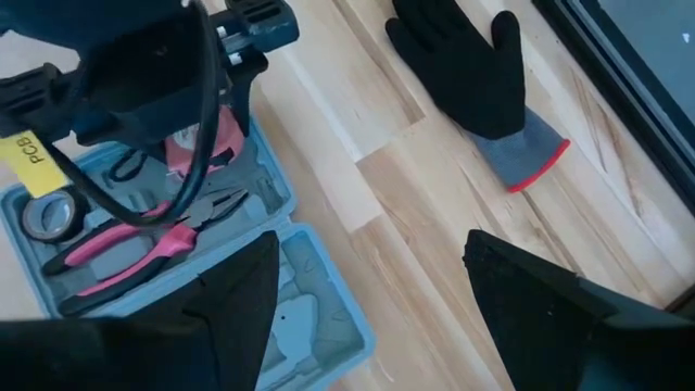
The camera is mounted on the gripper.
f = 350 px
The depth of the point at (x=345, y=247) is 12.3 inches.
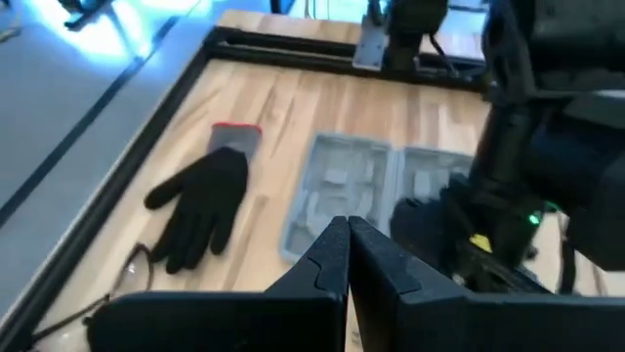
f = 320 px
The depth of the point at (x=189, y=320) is 1.4 inches.
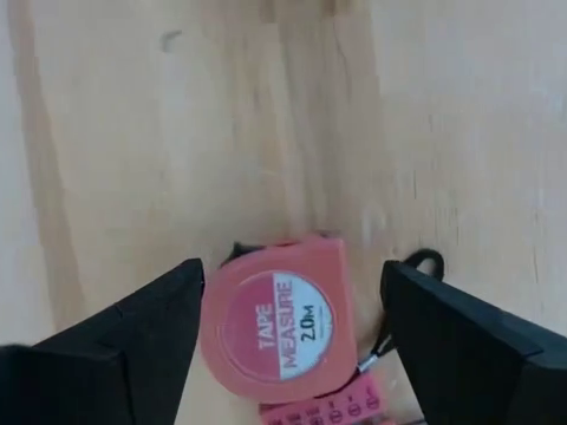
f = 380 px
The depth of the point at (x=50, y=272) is 5.7 inches.
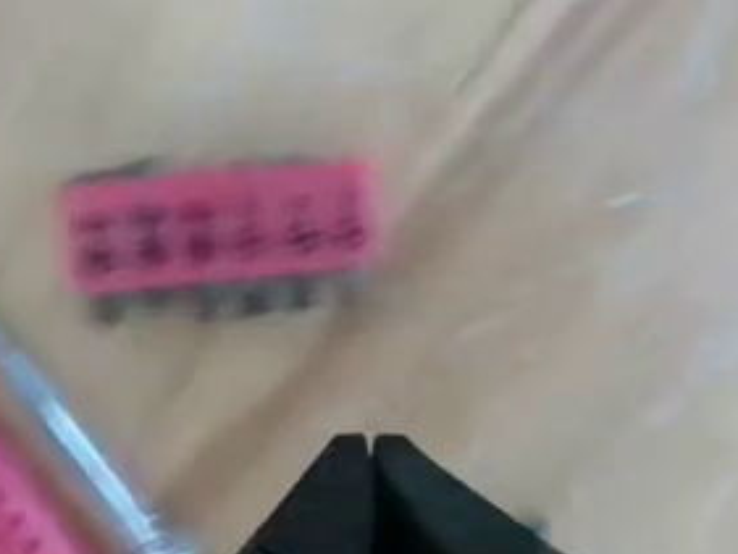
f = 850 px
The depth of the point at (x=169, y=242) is 5.3 inches.
